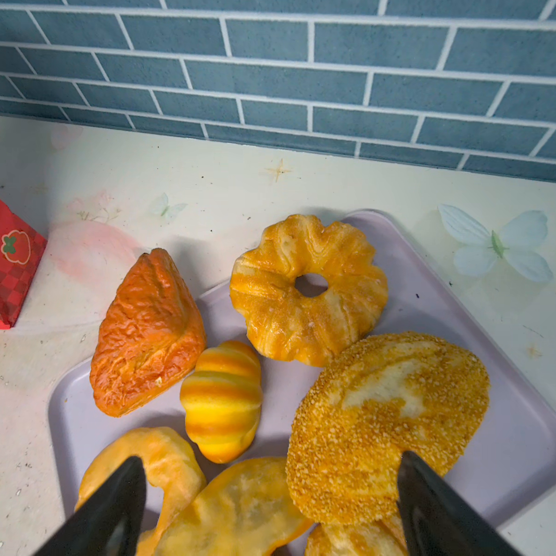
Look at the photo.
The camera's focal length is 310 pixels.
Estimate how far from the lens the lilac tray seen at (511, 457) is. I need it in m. I'd estimate 0.247 m.
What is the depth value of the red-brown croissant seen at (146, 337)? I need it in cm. Estimated at 26.7 cm.
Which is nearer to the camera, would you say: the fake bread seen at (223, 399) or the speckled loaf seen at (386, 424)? I'd say the speckled loaf.
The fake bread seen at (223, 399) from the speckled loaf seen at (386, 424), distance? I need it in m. Around 0.118 m.
